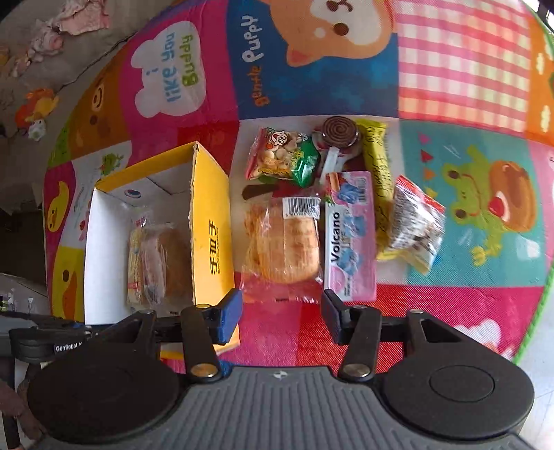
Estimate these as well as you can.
Question: How far away does the green-and-red snack bag sit from the point where this was shot? In centimeters, please. Tell me briefly.
Answer: The depth of the green-and-red snack bag is 26.6 cm.

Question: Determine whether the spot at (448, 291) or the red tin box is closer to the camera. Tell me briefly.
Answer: This photo doesn't show any red tin box.

Question: the depth at the round swirl lollipop? In centimeters, please. Tell me briefly.
Answer: The depth of the round swirl lollipop is 26.1 cm.

Question: Locate a crinkly red-and-white packet and estimate the distance from the camera (centimeters).
Answer: (416, 222), 20.3 cm

Question: Please tell me the depth of the spot at (315, 352) as seen from the camera. In centimeters, please. Answer in a sentence.
Answer: In camera coordinates, the spot at (315, 352) has a depth of 22.5 cm.

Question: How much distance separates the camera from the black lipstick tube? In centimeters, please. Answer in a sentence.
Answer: No black lipstick tube in view, so I can't say.

